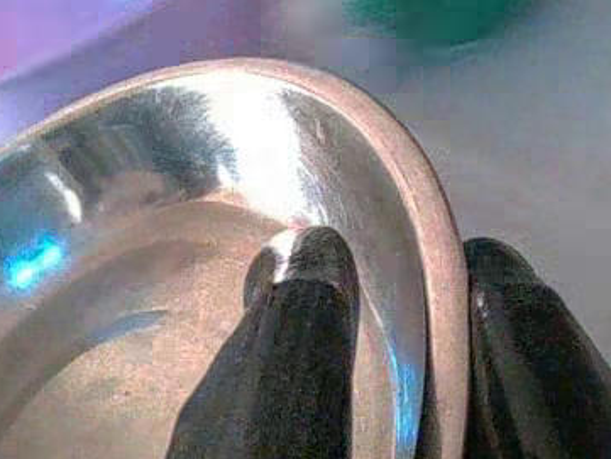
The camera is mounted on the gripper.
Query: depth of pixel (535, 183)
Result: 0.152 meters
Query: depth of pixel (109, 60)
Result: 0.180 meters
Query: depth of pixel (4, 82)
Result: 0.177 meters
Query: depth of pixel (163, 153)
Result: 0.170 meters
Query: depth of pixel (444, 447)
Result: 0.071 meters
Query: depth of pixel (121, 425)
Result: 0.153 meters
